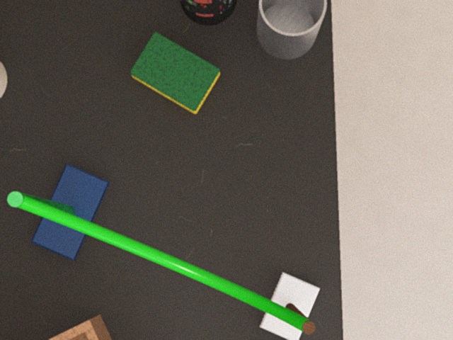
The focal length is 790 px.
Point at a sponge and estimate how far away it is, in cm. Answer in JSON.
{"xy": [175, 72], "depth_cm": 100.5}
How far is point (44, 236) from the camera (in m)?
0.996
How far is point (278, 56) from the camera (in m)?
1.021
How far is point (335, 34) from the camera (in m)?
1.972
